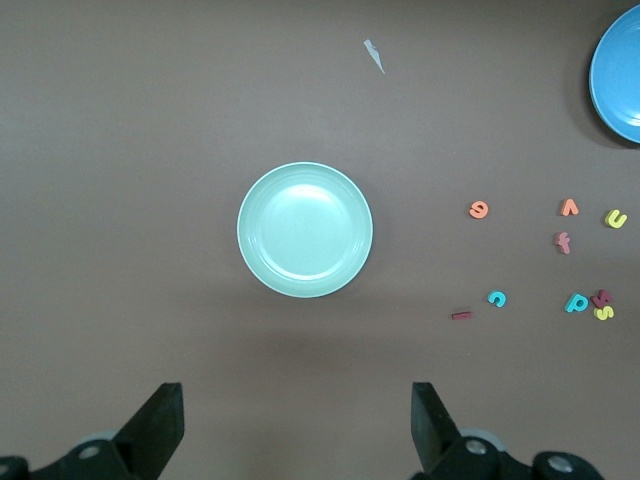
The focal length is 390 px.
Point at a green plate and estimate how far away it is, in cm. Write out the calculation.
Position in the image: (305, 225)
Endpoints: (237, 230), (372, 230)
Span in pixels = 372 − 237 = 135 px
Physical span ≈ 19.7 cm
Distance from the camera = focal length × physical span / span in pixels = 390 × 19.7 / 135 = 56.9 cm
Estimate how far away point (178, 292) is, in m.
0.602
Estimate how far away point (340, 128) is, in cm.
57.3
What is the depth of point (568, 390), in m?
0.608
